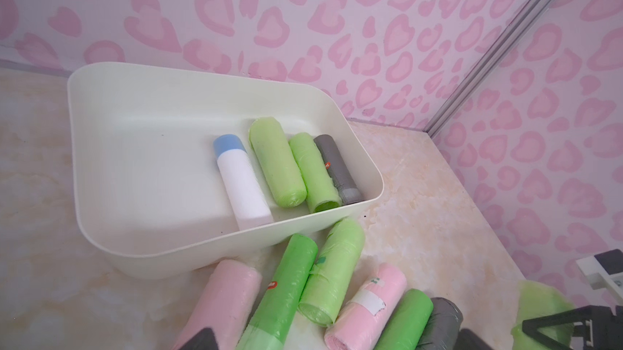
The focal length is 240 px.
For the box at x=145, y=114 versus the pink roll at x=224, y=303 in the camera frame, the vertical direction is up.
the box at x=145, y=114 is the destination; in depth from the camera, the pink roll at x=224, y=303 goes farther
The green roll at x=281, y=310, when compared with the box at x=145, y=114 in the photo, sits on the right.
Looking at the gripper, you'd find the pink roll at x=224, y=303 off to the left in this shot.
